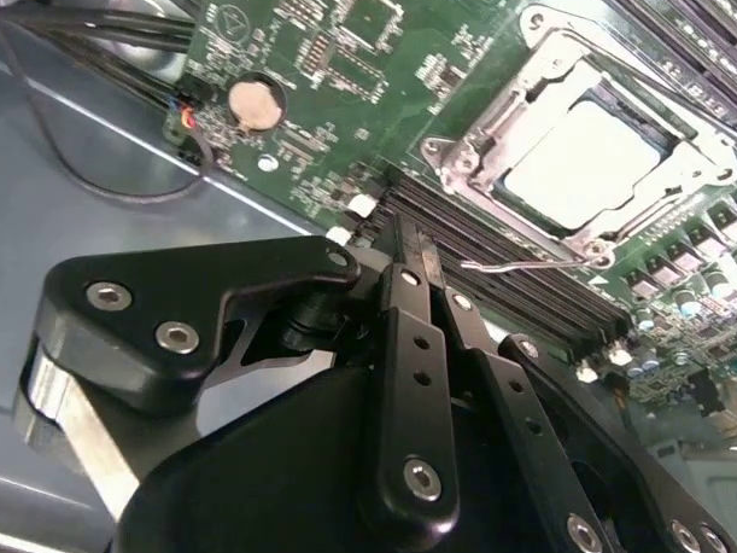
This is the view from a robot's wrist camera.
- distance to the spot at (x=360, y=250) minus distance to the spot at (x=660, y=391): -0.14 metres
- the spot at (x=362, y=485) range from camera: 0.06 metres
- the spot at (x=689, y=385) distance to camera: 0.26 metres
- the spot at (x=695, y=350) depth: 0.25 metres
